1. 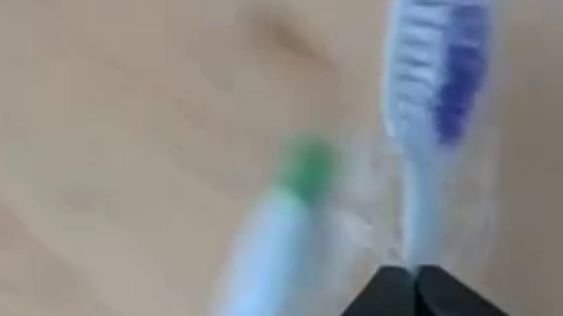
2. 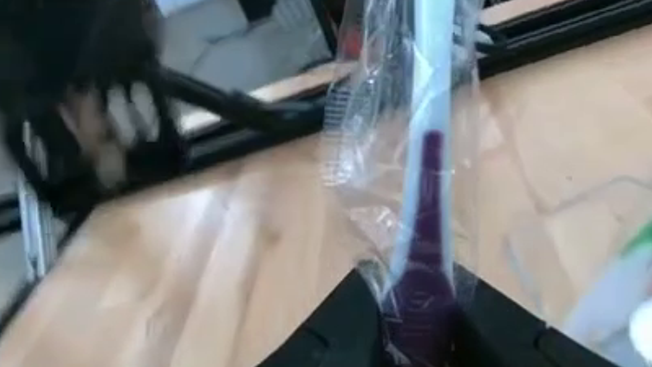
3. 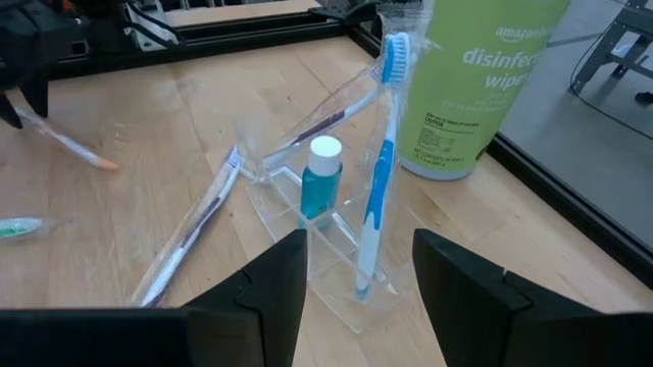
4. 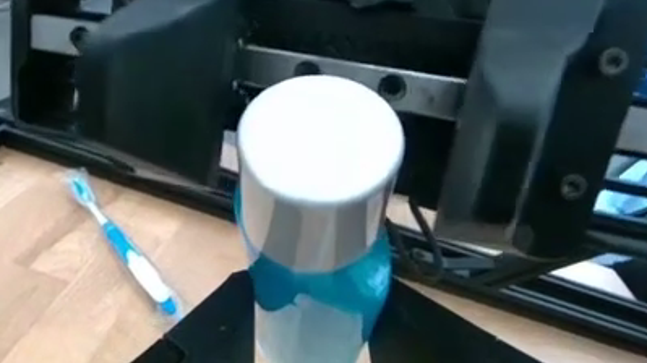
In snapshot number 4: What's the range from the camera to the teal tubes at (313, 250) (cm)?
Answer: 7.4 centimeters.
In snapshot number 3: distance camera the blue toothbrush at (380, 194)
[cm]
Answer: 20.8 centimeters.
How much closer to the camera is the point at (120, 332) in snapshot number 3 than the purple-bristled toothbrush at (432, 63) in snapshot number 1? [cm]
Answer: 8.7 centimeters.
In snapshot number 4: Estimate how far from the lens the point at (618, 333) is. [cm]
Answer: 53.1 centimeters.
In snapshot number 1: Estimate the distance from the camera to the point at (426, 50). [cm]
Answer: 12.3 centimeters.
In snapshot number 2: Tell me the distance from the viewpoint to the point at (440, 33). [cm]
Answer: 8.7 centimeters.
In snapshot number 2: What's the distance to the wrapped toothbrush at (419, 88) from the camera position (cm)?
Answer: 8.7 centimeters.
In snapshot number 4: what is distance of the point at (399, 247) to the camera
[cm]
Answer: 52.8 centimeters.
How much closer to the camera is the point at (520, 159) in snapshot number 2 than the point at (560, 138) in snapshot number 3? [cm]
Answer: 159.9 centimeters.
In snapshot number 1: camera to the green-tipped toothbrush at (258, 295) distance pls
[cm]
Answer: 14.2 centimeters.
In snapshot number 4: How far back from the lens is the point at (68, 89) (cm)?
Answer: 14.6 centimeters.
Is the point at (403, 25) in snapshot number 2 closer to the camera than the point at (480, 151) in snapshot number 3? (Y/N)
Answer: Y.
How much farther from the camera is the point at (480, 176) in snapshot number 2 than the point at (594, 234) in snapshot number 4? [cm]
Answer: 22.8 centimeters.
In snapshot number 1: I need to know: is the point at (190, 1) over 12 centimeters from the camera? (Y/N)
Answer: Y.
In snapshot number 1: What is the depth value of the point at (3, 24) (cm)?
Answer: 17.2 centimeters.
